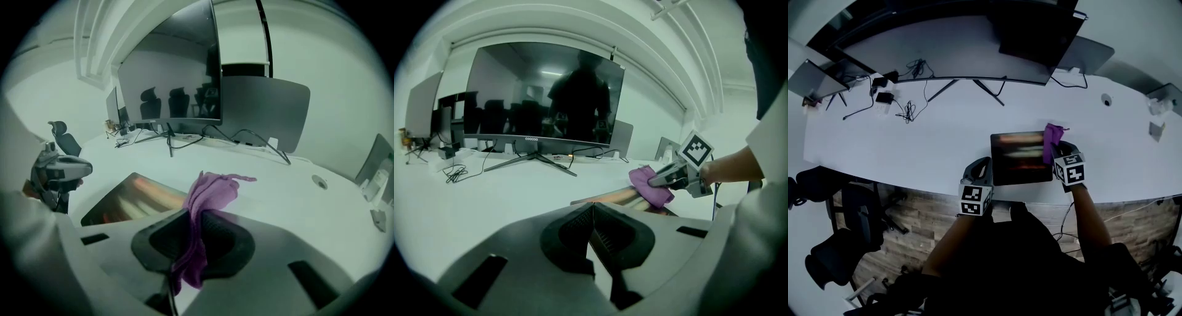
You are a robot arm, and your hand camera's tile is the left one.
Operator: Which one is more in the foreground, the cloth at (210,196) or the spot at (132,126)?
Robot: The cloth at (210,196).
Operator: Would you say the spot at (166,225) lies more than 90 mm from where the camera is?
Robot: No.
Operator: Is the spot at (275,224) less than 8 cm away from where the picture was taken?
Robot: No.
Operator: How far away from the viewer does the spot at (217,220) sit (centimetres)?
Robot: 7.5 cm.
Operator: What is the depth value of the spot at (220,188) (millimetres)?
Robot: 101 mm.
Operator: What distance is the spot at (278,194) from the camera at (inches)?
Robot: 6.2 in.
